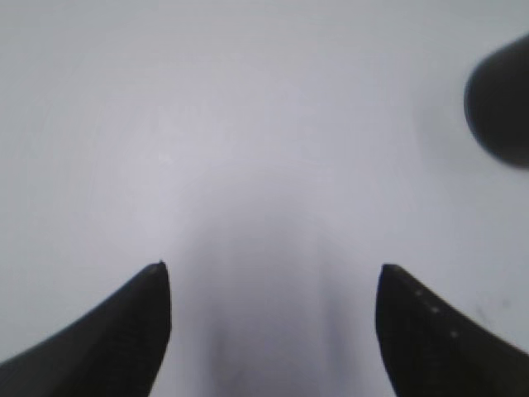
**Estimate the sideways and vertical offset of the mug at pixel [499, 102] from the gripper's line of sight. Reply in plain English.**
14.1 centimeters to the right and 3.3 centimeters up to line up with the mug at pixel [499, 102].

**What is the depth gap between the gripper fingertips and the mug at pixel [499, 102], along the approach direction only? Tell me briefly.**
15.5 centimeters forward.

